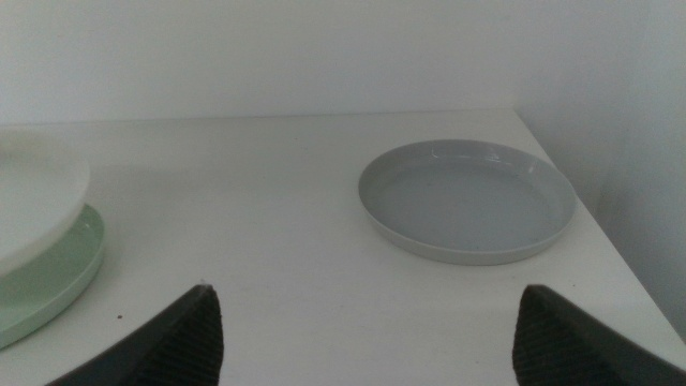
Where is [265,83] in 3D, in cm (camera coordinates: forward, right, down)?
(60.5, -9.7, -13.6)

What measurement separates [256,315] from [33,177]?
0.24 m

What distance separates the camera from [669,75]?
1.705 feet

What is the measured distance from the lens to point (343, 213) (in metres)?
0.43

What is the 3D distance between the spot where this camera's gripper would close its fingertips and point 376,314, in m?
0.22

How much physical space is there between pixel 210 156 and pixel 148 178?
0.230 feet

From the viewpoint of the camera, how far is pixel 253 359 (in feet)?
0.99

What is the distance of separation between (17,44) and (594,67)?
2.279ft

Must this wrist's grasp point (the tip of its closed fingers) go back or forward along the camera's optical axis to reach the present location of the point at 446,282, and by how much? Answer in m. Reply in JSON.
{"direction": "forward", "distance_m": 0.237}

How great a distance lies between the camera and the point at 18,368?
297 mm

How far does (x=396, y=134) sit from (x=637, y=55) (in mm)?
304

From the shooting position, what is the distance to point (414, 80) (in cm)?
60.2

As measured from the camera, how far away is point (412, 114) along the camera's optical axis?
61.7cm

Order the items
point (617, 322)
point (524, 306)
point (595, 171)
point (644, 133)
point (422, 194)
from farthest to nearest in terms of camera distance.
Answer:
point (595, 171)
point (644, 133)
point (422, 194)
point (617, 322)
point (524, 306)

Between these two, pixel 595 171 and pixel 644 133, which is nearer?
pixel 644 133

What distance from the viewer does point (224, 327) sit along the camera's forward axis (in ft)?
1.06

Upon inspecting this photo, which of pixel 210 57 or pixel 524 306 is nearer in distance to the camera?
pixel 524 306

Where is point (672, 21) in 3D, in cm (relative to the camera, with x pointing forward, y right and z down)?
(51.4, 35.0, -18.1)

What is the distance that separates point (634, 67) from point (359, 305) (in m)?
0.48

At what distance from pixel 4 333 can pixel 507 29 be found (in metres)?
0.56

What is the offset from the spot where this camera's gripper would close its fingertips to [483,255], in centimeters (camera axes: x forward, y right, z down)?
(23.8, 9.7, 1.5)

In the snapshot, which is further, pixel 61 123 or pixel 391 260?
pixel 61 123

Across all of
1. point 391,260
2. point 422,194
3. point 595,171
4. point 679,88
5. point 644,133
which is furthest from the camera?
point 595,171

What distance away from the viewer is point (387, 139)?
1.829 ft

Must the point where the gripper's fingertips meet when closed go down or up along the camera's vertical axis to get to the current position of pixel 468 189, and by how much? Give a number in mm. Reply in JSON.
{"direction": "up", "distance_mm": 34}

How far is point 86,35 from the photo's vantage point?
57.5 centimetres

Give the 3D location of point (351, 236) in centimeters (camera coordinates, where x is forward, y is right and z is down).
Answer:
(40.5, 0.6, 3.7)
